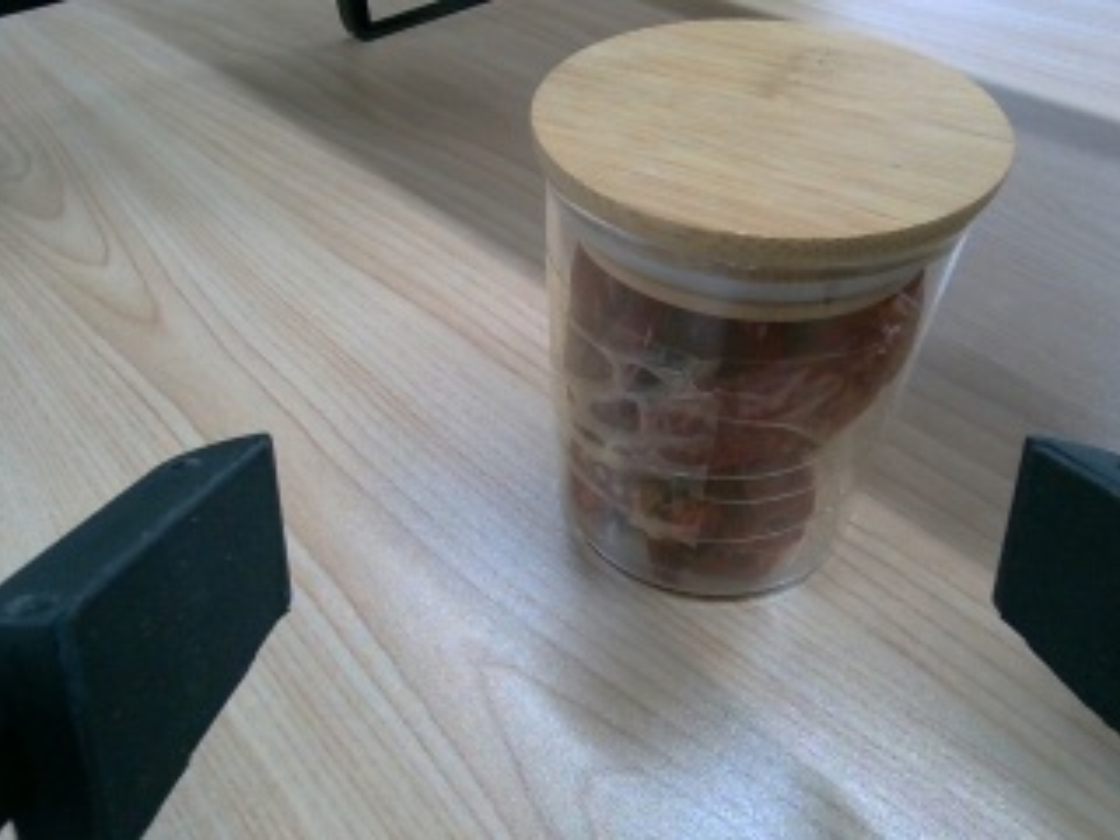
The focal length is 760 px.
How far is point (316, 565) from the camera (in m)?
0.150
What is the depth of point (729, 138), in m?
0.097
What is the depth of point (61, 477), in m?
0.169
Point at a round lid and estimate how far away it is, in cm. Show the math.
Location: (768, 141)
Endpoints: (537, 143), (1013, 143)
Size in the image = 1013 - 537 = 476 px
Real size ≈ 6.0 cm
Distance = focal length · real size / size in the image = 760 · 6.0 / 476 = 9.6 cm
